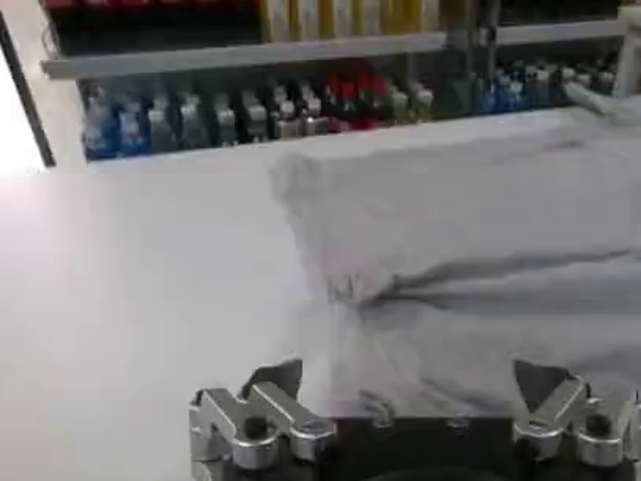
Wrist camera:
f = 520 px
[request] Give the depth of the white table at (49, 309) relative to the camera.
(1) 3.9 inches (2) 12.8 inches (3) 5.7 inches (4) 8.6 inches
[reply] (2) 12.8 inches
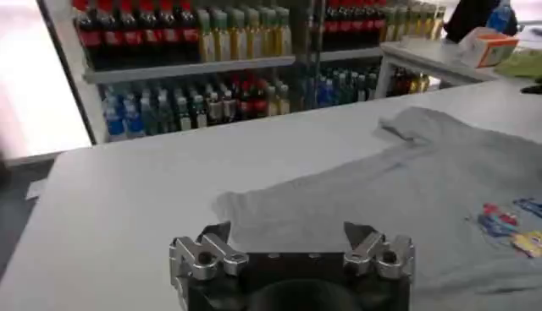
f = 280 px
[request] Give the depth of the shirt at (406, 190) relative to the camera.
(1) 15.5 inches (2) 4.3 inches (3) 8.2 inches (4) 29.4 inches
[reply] (1) 15.5 inches
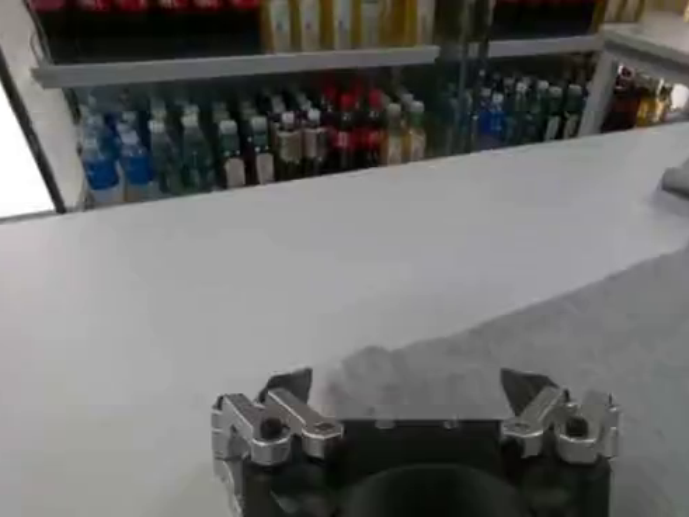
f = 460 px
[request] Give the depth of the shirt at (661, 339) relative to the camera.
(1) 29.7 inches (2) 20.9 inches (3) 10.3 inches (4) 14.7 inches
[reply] (3) 10.3 inches
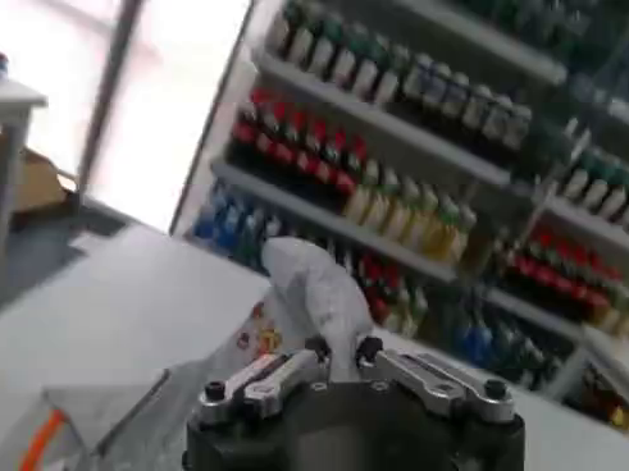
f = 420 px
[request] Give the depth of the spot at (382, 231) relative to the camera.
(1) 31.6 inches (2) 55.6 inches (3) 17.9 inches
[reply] (2) 55.6 inches
